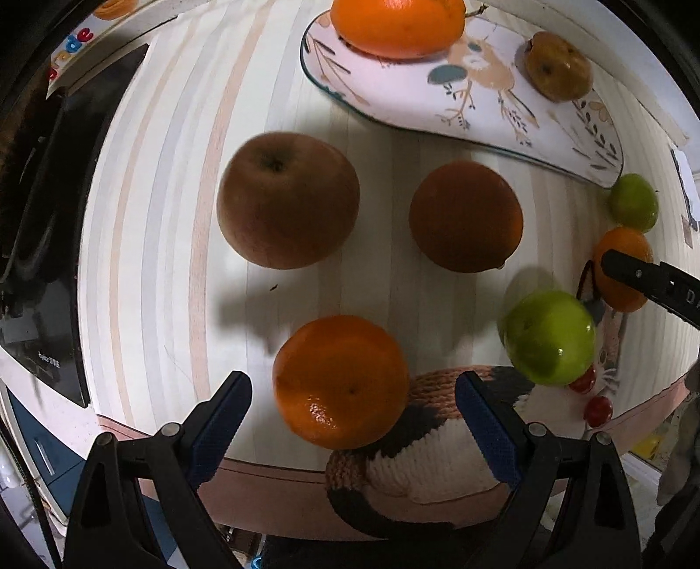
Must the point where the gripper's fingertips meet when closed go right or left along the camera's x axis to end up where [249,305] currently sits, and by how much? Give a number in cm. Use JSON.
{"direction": "left", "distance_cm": 5.7}

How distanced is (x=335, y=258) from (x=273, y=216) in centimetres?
5.9

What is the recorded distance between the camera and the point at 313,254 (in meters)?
0.107

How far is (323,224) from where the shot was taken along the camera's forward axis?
0.320ft

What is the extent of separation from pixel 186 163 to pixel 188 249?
0.062 m

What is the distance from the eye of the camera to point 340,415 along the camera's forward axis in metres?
0.100

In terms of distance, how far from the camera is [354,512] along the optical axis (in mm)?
149

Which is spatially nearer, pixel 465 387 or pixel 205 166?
pixel 465 387

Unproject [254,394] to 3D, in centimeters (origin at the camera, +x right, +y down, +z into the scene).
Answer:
(-5.8, 5.8, 14.5)

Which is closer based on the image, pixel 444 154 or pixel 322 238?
pixel 322 238

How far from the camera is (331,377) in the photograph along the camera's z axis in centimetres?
10.1

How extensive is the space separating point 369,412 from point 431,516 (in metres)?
0.143

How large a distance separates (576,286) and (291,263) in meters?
0.194

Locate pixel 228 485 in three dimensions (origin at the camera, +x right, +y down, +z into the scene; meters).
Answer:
(-0.092, 0.139, 0.147)

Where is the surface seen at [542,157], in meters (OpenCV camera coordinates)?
(0.132, -0.097, 0.132)

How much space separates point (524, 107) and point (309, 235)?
195mm

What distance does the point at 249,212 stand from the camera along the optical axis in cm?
8.7

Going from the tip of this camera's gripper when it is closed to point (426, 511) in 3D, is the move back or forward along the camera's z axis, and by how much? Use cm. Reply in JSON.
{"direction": "forward", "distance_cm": 1.9}

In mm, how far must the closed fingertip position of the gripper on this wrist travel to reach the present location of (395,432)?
57

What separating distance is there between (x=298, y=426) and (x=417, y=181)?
0.142 metres

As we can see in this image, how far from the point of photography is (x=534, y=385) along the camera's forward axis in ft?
0.485

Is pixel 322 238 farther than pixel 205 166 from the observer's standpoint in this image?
No

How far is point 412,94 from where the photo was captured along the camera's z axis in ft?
0.425

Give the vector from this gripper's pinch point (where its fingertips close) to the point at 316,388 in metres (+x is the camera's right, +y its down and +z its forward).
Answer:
(-0.014, 0.001, -0.030)

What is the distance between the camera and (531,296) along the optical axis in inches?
4.99
